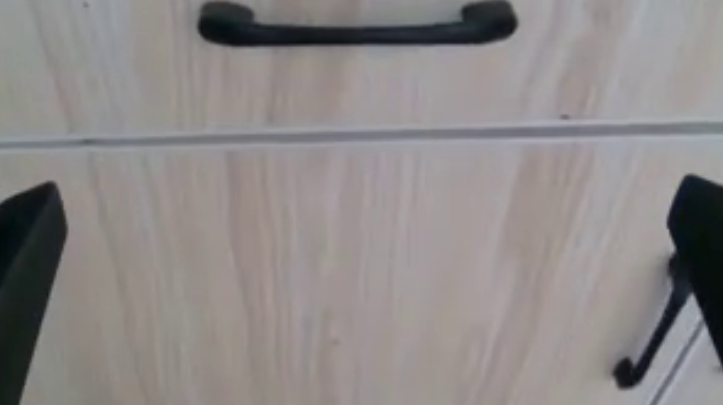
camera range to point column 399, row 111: 38cm
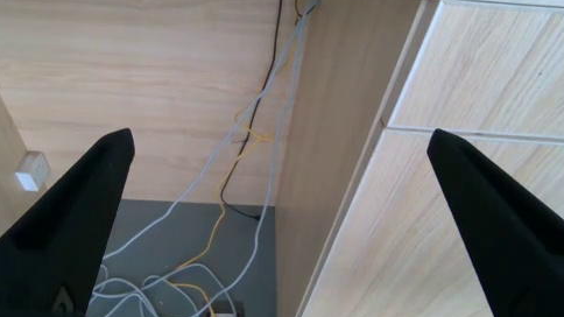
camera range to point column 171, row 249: 116cm
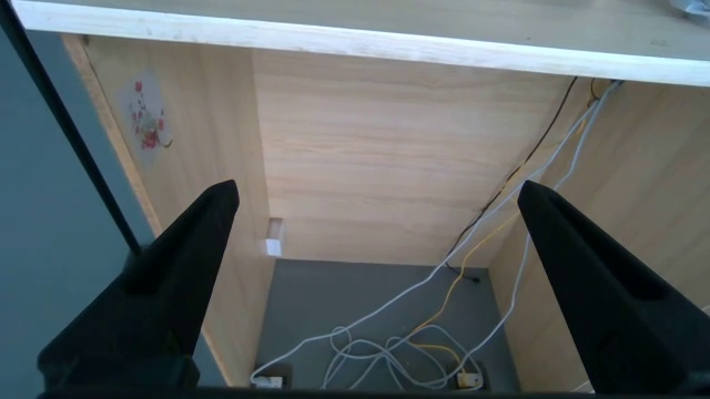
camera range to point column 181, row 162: 46cm
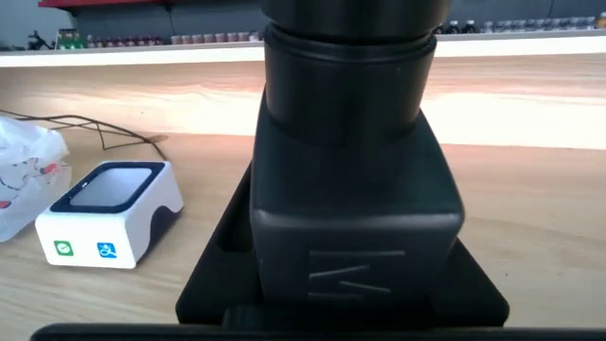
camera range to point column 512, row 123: 49cm
